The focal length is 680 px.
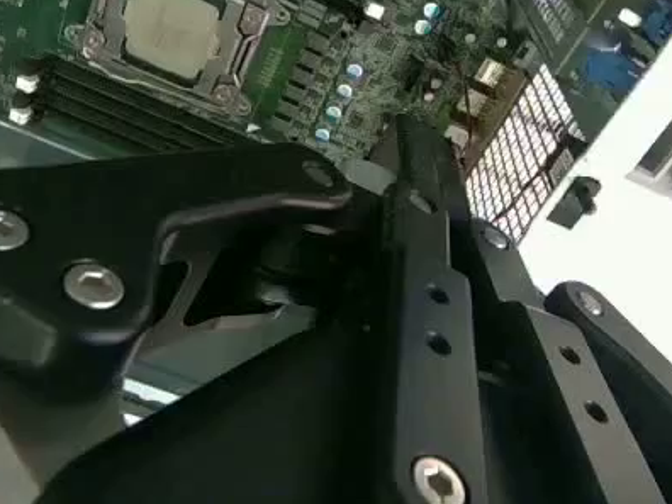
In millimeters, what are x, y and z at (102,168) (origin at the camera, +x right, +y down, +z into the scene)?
(-32, -12, 93)

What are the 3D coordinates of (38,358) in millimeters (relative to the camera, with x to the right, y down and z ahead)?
(-30, 11, 71)

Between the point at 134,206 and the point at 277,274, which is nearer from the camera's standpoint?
the point at 134,206

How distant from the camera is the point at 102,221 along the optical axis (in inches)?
3.34

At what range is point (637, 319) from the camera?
18.06 inches

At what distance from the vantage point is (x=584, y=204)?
0.690ft

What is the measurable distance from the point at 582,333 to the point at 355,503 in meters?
0.061

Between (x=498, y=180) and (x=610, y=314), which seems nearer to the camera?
(x=610, y=314)

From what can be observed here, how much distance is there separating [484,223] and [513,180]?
15.7 cm

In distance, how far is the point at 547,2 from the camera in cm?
26.0

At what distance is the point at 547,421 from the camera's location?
8.6 centimetres

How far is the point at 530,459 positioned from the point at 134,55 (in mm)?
315

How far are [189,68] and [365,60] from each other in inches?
3.60

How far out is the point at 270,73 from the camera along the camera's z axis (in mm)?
351

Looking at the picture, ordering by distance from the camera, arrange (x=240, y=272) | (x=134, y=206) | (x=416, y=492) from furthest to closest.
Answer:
(x=240, y=272), (x=134, y=206), (x=416, y=492)

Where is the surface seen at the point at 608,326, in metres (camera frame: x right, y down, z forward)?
(0.047, 0.013, 0.115)

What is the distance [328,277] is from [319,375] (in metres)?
0.034

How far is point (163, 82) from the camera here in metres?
0.353

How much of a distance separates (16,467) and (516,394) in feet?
0.205

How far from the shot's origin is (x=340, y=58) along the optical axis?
0.343 m

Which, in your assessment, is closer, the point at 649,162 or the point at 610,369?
the point at 610,369

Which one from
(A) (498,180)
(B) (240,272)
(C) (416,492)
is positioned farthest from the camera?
(A) (498,180)

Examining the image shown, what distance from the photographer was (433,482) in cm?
6.9
